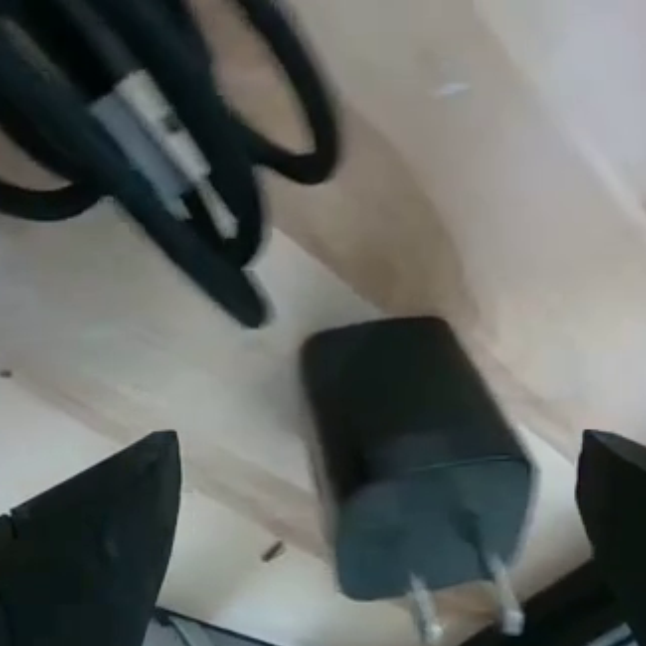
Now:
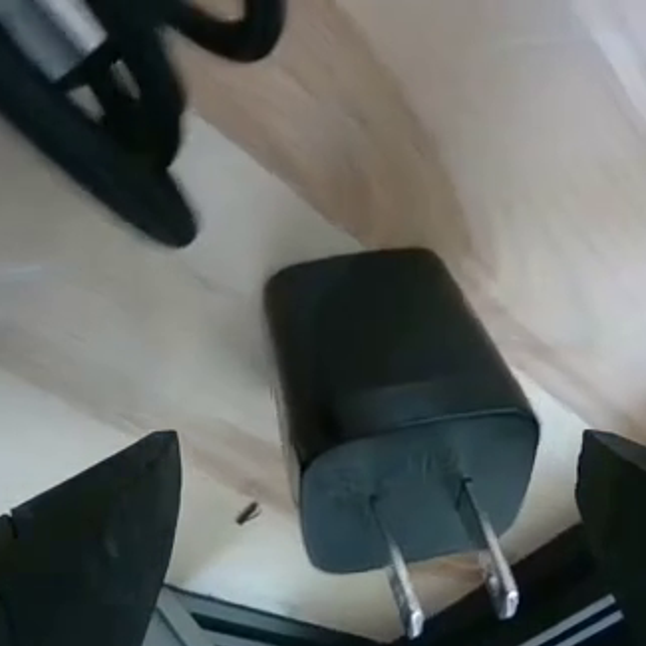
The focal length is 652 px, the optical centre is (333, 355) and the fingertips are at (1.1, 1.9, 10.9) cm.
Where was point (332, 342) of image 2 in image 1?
[361, 397]
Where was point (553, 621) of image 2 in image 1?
out of view
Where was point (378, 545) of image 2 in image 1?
[400, 575]
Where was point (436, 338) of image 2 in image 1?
[447, 393]
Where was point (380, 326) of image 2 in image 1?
[401, 384]
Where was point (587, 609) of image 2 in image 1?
[599, 641]
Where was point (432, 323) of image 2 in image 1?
[443, 380]
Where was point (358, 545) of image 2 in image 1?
[383, 573]
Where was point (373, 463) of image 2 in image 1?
[396, 502]
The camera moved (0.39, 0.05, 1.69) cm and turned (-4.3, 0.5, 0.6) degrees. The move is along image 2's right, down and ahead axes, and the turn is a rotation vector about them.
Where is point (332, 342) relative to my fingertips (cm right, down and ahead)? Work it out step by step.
Same point in image 1: (361, 397)
Lens distortion: small
Corrected for the turn = (361, 397) rotated by (4.3, -0.5, -0.6) degrees = (355, 348)
Shift in x = 355 - 332 = 23 px
Pixels from centre = 355 - 333 = 22 px
Depth = (focal length * move right - pixels from centre * move ahead) / shift = (652 * 0.39 - 22 * 1.69) / 23 = (254.28 - 37.18) / 23 = 217.1 / 23 = 9.4 cm
Right of the camera = (x - centre x) * depth / focal length = (332 - 333) * 9.4 / 652 = 0.0 cm
Down from the camera = (y - centre y) * depth / focal length = (342 - 355) * 9.4 / 652 = -0.2 cm
Offset = (right, down, depth) - fingertips = (0.0, -0.2, 9.4) - (1.1, 1.9, 10.9) = (-1.1, -2.1, -1.5) cm
Is that point where the fingertips would close? no
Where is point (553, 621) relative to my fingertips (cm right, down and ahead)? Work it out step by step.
Same point in image 1: out of view, so can't triangulate
Depth ~ 17.6 cm
Right of the camera = (x - centre x) * depth / focal length = (553 - 333) * 17.6 / 652 = 5.9 cm
Down from the camera = (y - centre y) * depth / focal length = (621 - 355) * 17.6 / 652 = 7.2 cm
Offset = (right, down, depth) - fingertips = (5.9, 7.2, 17.6) - (1.1, 1.9, 10.9) = (4.8, 5.3, 6.7) cm
Is that point where the fingertips would close? no
